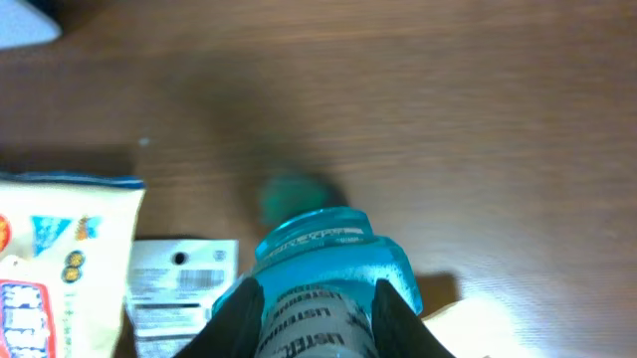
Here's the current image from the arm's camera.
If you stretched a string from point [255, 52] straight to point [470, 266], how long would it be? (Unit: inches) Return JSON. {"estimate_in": 8.9}
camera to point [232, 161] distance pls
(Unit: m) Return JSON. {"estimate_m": 0.239}
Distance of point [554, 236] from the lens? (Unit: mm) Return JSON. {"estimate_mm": 245}
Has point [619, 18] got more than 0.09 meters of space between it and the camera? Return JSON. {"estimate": true}
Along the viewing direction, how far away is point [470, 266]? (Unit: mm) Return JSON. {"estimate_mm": 246}
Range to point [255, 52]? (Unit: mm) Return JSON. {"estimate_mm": 233}
